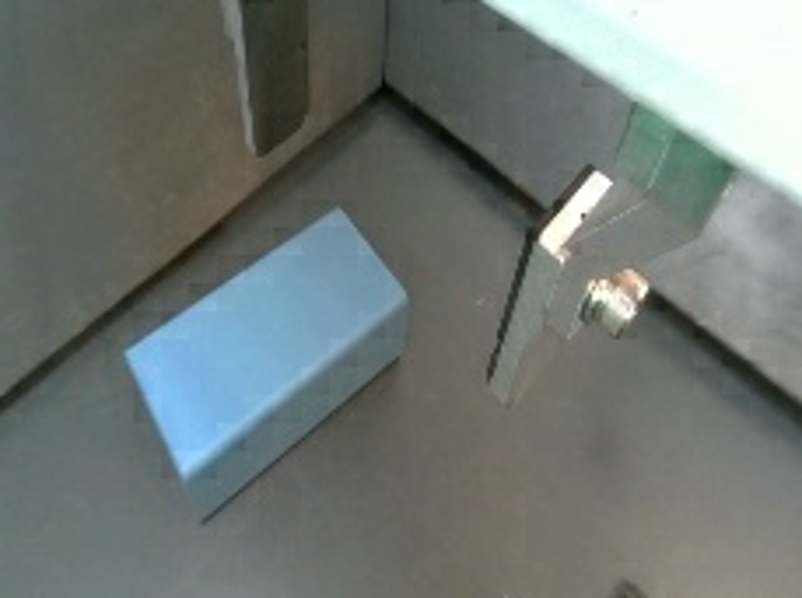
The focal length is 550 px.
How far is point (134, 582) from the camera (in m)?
0.197
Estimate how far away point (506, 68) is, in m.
0.284
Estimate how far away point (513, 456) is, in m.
0.224
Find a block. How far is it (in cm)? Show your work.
Pixel: (243, 375)
Edge pixels: (161, 437), (392, 279)
Size in the image = sqrt((392 - 161)^2 + (437 - 279)^2) = 280 px
True size ≈ 9.9 cm
Depth = focal length * true size / size in the image = 550 * 9.9 / 280 = 19.4 cm
